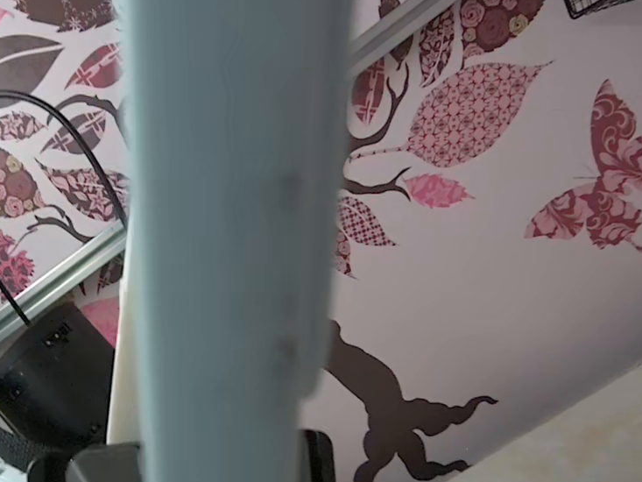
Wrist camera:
Of the surface at (x=67, y=209) and the surface at (x=636, y=159), the camera is closer to the surface at (x=67, y=209).
Measured from the camera, the surface at (x=57, y=266) is 26 inches away.
The distance from the surface at (x=67, y=209) to the surface at (x=351, y=426) is 17 inches.
